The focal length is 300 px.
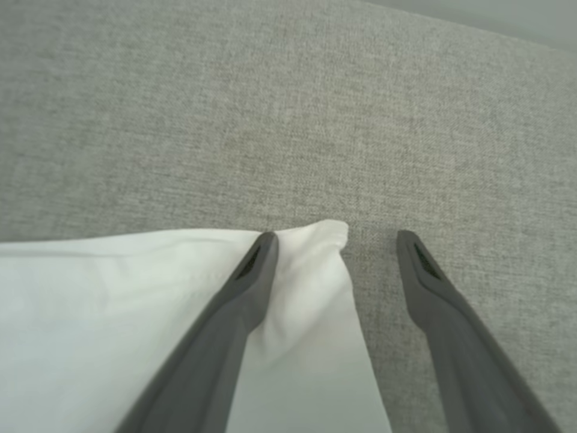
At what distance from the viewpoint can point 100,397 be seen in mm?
87

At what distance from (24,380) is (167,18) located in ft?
0.41

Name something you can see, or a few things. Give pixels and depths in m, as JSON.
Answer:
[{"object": "white sleeve", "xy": [91, 313], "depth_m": 0.091}]

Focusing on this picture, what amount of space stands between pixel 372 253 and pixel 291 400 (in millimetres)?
51

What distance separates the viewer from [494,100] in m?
0.12

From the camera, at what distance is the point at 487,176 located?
0.11 meters

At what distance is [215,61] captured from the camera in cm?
11.1

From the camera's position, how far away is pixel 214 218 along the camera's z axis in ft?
0.32

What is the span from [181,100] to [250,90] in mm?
24

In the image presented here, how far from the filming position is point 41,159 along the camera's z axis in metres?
0.10

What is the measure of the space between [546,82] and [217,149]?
0.481 feet

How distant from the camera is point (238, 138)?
10.4 cm

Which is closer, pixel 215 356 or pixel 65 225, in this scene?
pixel 215 356

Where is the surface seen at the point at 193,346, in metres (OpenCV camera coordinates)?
(-0.020, 0.027, 0.064)

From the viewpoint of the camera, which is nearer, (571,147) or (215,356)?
(215,356)

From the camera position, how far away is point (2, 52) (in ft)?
0.35

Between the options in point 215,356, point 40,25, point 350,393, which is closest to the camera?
point 215,356

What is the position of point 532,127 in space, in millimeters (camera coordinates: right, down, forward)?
(103, -38, 113)
